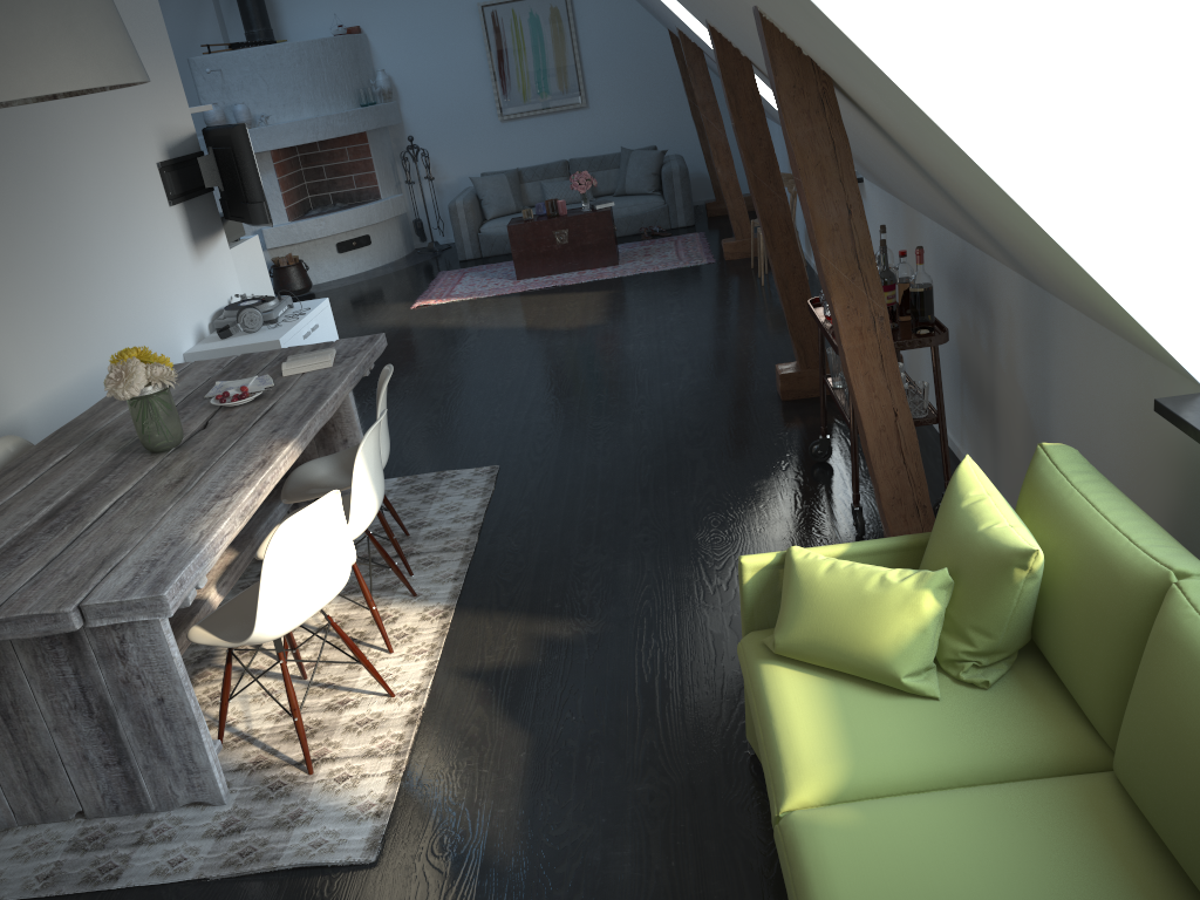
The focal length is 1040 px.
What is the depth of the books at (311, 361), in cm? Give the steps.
Endpoints: (281, 367), (335, 355)
Real span ≈ 23.4 cm
Apparent span = sqrt((335 - 281)^2 + (367 - 355)^2) = 55 px
Distance = focal length * real span / apparent span = 1040 * 23.4 / 55 = 442.5 cm
